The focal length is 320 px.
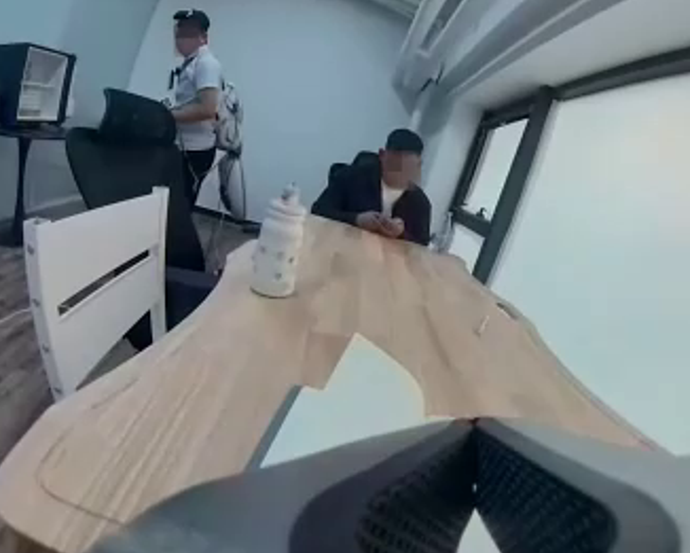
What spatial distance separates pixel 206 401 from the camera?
336 millimetres

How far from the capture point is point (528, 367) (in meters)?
0.527

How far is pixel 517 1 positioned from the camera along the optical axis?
1.037m

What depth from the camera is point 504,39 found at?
1.358 m

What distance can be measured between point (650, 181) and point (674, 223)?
7.65 inches

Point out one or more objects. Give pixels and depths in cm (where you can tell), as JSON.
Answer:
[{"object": "table", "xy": [183, 407], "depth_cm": 32.0}, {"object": "bottle", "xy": [278, 240], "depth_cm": 56.4}, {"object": "notebook", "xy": [343, 403]}]

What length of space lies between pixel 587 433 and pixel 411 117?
305.1 centimetres

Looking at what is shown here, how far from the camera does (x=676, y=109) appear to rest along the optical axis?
0.582m

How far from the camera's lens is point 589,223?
973mm

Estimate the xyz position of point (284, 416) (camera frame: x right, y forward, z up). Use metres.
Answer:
(-0.068, 0.336, -0.144)

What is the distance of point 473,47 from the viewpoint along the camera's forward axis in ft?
5.411

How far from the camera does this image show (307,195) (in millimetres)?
3380

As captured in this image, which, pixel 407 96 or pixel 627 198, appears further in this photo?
pixel 407 96

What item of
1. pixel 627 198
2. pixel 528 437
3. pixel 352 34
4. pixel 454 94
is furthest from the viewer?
pixel 352 34

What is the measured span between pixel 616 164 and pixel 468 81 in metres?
1.438

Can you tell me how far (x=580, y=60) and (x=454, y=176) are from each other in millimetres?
1424

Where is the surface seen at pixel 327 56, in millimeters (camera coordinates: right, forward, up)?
(-318, 2963, 2219)

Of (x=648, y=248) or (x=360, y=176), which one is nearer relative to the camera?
(x=648, y=248)
